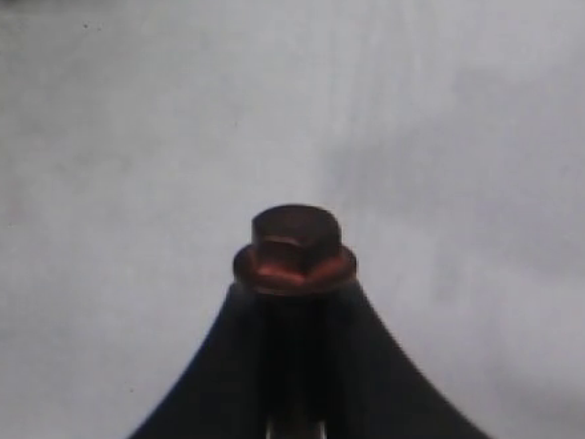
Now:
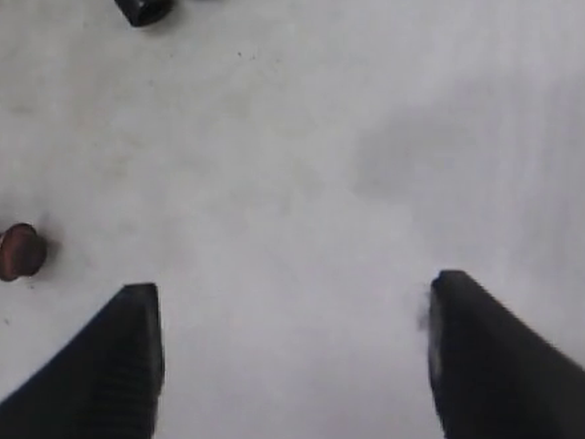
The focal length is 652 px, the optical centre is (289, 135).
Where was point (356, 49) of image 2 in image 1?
[193, 21]
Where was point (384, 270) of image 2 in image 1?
[217, 222]
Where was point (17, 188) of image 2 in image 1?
out of view
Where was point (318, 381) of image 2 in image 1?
[156, 325]
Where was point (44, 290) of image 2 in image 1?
out of view
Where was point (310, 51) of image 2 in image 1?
[151, 22]
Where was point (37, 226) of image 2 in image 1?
out of view
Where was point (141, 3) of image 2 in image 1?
out of view
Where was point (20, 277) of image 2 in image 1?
out of view
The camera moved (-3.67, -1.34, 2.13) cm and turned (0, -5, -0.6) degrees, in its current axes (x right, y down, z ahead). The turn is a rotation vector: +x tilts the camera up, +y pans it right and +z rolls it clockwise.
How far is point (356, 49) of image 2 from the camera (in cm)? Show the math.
Match in image 1: (193, 21)
Lens distortion: small
Corrected for the turn = (193, 21) rotated by (0, 5, 0.6) degrees = (252, 21)
Disparity in x = 252 - 356 = -104 px
Pixels from centre = 252 - 289 = -37 px
Depth = (focal length * move right - pixels from centre * move ahead) / disparity = (652 * (-3.67) - (-37) * 2.13) / (-104) = (-2392.84 - (-78.81)) / (-104) = -2314.03 / (-104) = 22.3 cm
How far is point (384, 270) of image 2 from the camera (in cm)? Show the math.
Match in image 1: (217, 222)
Lens distortion: small
Corrected for the turn = (217, 222) rotated by (0, 5, 0.6) degrees = (273, 221)
Disparity in x = 273 - 384 = -111 px
Pixels from centre = 273 - 289 = -16 px
Depth = (focal length * move right - pixels from centre * move ahead) / disparity = (652 * (-3.67) - (-16) * 2.13) / (-111) = (-2392.84 - (-34.08)) / (-111) = -2358.76 / (-111) = 21.3 cm
